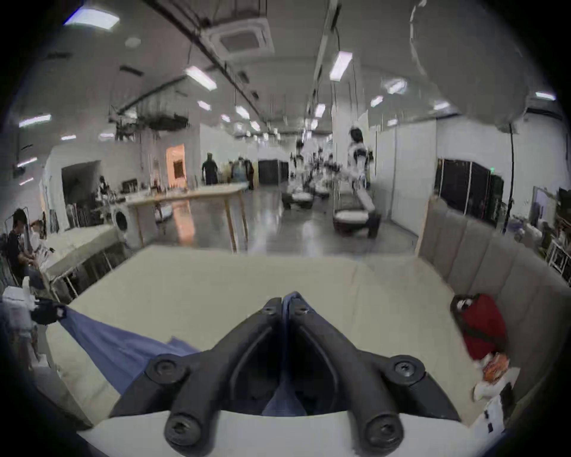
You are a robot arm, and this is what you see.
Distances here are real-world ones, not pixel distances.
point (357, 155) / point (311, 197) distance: 173 cm
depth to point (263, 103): 663 cm
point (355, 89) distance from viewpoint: 404 cm
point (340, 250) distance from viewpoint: 197 cm
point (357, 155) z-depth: 191 cm
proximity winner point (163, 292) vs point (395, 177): point (163, 292)
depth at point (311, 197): 359 cm
